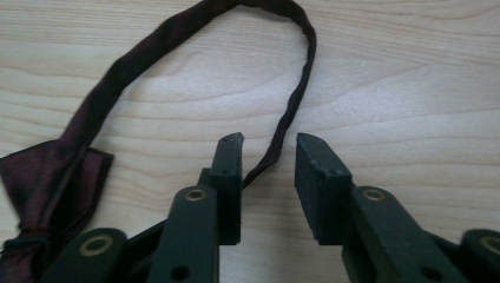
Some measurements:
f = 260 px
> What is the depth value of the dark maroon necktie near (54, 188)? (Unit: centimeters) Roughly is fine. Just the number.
12
